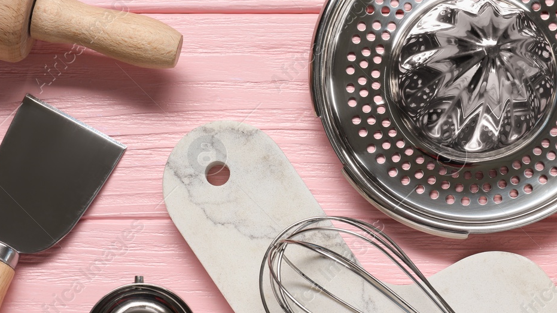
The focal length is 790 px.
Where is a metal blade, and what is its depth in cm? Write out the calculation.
Pixel: (44, 177)
Opposite edges: (4, 240), (78, 122)
Apparent size = sqrt((78 - 4)^2 + (240 - 122)^2) = 139 px
True size ≈ 6.0 cm
Distance from the camera = focal length * true size / apparent size = 790 * 6.0 / 139 = 34.1 cm
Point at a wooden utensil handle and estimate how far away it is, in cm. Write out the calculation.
Pixel: (104, 30)
Opposite edges: (33, 11), (179, 51)
Apparent size = sqrt((179 - 33)^2 + (51 - 11)^2) = 151 px
True size ≈ 6.1 cm
Distance from the camera = focal length * true size / apparent size = 790 * 6.1 / 151 = 31.9 cm
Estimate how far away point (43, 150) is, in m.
0.336
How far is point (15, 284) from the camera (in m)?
0.342
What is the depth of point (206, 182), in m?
0.338
